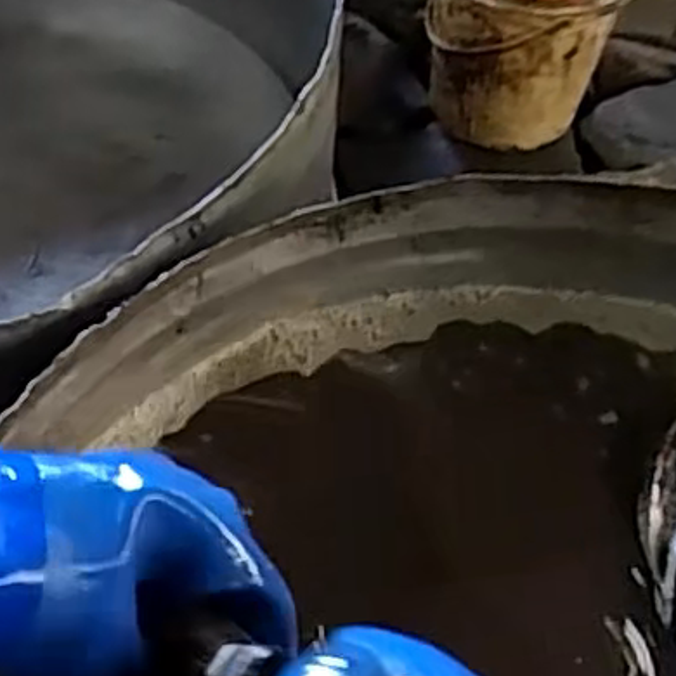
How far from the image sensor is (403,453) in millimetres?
599

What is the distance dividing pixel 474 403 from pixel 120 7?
0.553 metres

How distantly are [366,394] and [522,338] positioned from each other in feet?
0.313

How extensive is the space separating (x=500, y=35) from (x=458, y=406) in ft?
1.576

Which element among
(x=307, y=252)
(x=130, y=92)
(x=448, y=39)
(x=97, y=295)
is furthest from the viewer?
(x=448, y=39)

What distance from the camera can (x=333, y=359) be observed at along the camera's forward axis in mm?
622

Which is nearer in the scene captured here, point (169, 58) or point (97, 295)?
point (97, 295)

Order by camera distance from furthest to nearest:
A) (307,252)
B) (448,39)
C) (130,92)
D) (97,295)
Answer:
1. (448,39)
2. (130,92)
3. (307,252)
4. (97,295)

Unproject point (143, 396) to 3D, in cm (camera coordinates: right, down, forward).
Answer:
(-10.3, 3.1, 58.6)

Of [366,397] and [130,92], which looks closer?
[366,397]

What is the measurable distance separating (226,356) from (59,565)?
27.5 centimetres

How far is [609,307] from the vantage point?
2.133 feet

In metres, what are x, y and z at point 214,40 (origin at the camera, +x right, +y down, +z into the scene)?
(-0.105, -0.249, 0.948)

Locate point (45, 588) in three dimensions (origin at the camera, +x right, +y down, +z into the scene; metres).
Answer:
(-0.094, 0.081, 0.351)

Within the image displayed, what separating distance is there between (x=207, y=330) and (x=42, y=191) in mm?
355

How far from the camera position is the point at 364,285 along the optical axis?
63.8 cm

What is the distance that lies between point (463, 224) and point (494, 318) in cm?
6.5

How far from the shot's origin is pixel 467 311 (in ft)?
2.161

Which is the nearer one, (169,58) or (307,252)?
(307,252)

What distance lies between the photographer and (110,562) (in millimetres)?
363

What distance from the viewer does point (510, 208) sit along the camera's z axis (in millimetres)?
612

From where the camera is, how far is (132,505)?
0.371 m

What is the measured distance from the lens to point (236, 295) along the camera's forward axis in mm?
602
